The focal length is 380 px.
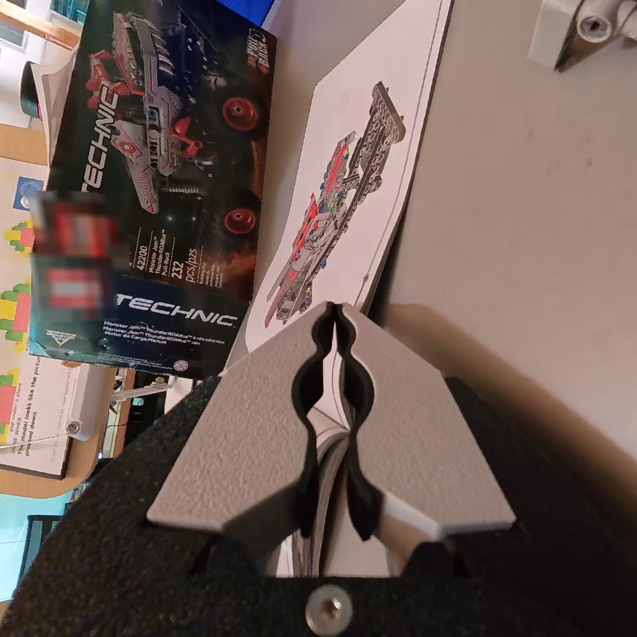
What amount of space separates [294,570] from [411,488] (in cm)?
12.1

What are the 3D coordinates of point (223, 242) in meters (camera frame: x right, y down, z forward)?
(-0.073, -0.057, 0.308)

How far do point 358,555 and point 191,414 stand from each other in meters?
0.10

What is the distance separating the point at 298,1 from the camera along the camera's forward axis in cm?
34.3

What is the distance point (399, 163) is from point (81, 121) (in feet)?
0.76

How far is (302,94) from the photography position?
0.29 m

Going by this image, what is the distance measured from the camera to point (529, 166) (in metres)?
0.11

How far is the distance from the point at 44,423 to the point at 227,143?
0.30 meters

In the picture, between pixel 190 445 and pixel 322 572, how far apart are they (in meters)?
0.12

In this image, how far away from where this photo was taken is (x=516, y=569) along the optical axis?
0.178ft

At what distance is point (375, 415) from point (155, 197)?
0.27 meters

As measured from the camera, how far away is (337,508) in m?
0.16

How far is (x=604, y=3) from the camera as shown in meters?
0.09

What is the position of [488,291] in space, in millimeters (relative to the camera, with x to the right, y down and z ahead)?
(51, -7, 113)

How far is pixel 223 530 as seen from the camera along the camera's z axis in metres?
0.06

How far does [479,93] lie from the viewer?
0.442ft

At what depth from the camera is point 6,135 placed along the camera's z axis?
392 millimetres

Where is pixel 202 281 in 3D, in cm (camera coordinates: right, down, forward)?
(-8.5, -2.5, 29.3)
